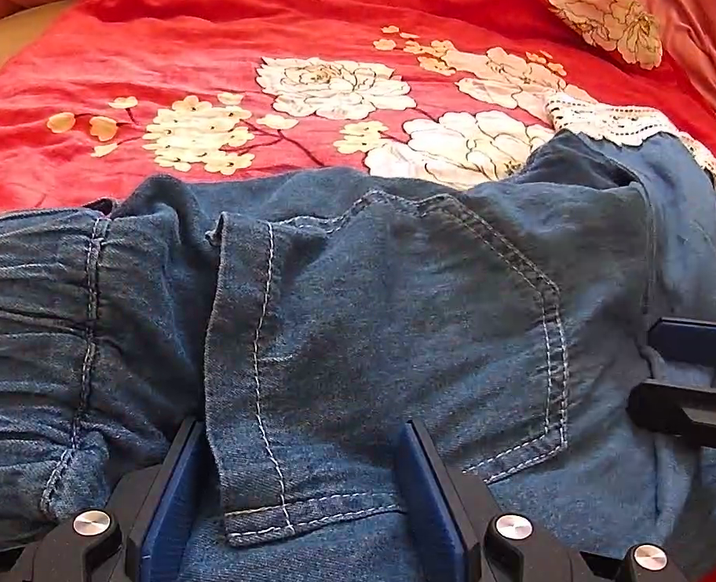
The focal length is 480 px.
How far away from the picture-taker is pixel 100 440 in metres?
0.090

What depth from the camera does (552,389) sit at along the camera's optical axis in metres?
0.132

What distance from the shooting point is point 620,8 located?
1.513ft

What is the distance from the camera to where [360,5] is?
464mm

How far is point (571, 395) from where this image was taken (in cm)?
13.3

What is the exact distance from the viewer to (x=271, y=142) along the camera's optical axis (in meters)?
0.251

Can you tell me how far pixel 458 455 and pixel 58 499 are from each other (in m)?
0.094

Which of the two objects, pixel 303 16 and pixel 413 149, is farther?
pixel 303 16

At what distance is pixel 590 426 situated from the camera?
130 millimetres

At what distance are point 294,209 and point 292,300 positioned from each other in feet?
0.145

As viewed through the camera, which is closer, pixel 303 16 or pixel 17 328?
pixel 17 328

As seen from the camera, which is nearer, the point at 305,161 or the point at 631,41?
the point at 305,161

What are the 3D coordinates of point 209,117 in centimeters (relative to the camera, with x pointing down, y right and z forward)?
(-10.4, -8.6, 26.5)

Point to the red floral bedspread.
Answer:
(173, 77)

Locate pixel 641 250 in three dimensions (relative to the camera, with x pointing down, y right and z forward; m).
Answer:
(-0.018, 0.117, 0.174)

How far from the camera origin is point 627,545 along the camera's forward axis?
0.343ft

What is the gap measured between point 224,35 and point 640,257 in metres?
0.375

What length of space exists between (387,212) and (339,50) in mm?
288
